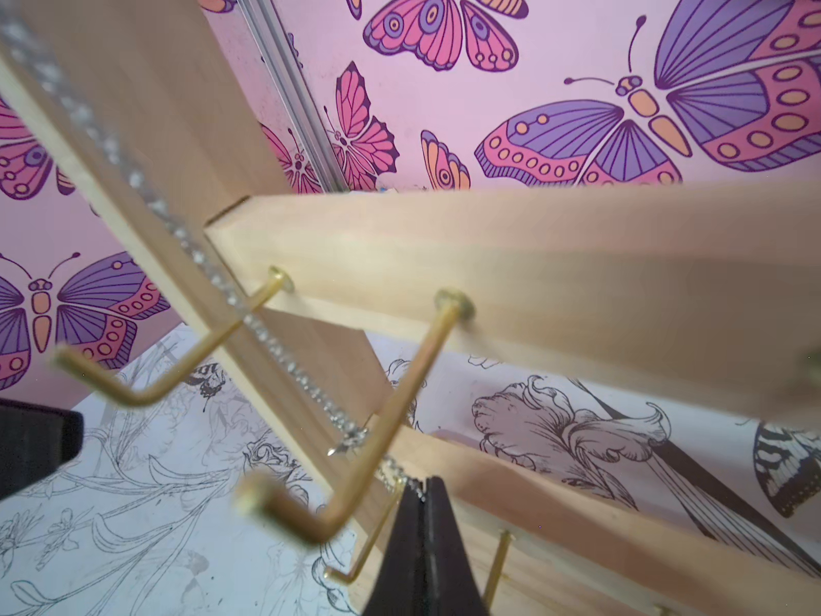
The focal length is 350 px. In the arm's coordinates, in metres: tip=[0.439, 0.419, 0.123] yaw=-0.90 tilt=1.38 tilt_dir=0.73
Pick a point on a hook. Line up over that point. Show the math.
Hook: at (415, 373)
Spot straight below the gripper: (488, 612)
Offset right in the image ≈ 0.016 m, after correcting for the viewing angle (in raw pixels, the point is left of the landing spot)
Offset up in the image ≈ -0.015 m, after correcting for the viewing angle (in raw pixels, the point is above the landing spot)
Image right, in the arm's axes = (cos(yaw), sin(yaw)) = (cos(-0.90), sin(-0.90)) = (0.622, -0.783)
Image up, in the arm's axes = (-sin(yaw), cos(yaw)) = (0.783, 0.622)
Move = offset right * image right + offset up * image up = 0.016 * (0.622, -0.783) + (-0.015) * (0.783, 0.622) = (-0.002, -0.022) m
Goal = tip + move = (0.439, 0.419) + (-0.002, -0.022) = (0.437, 0.397) m
Length of the move = sqrt((-0.002)^2 + (-0.022)^2) = 0.022 m
Lined up to begin with (within 0.02 m)? 0.022 >= 0.02, so no
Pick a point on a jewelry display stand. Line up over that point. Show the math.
Jewelry display stand: at (578, 255)
Spot straight below the gripper: (488, 612)
Offset right in the image ≈ 0.038 m
Offset up in the image ≈ -0.011 m, after correcting for the viewing angle (in raw pixels, the point is above the landing spot)
Image right, in the arm's axes = (cos(yaw), sin(yaw)) = (cos(-0.90), sin(-0.90)) = (0.622, -0.783)
Image up, in the arm's axes = (-sin(yaw), cos(yaw)) = (0.783, 0.622)
Move = offset right * image right + offset up * image up = 0.038 * (0.622, -0.783) + (-0.011) * (0.783, 0.622) = (0.015, -0.037) m
Goal = tip + move = (0.439, 0.419) + (0.015, -0.037) = (0.454, 0.382) m
Length of the move = sqrt(0.015^2 + (-0.037)^2) = 0.040 m
Lined up to begin with (within 0.02 m)? 0.040 >= 0.02, so no
